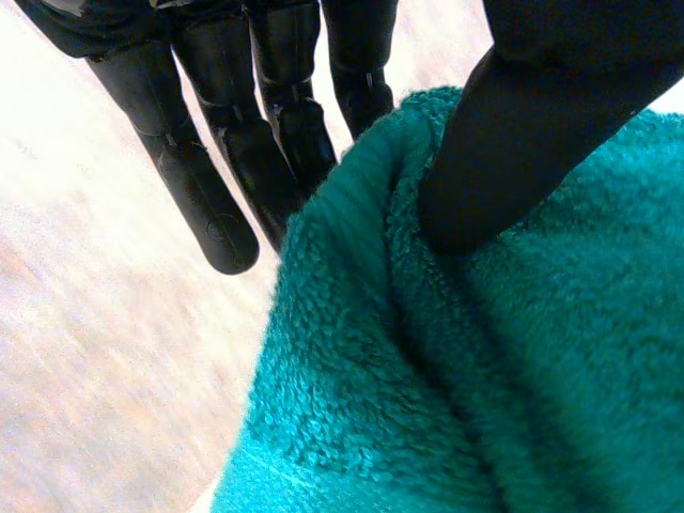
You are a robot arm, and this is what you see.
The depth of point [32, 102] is 53.4 centimeters.
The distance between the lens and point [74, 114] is 55.1 centimeters.
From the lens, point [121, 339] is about 57.0 centimeters away.
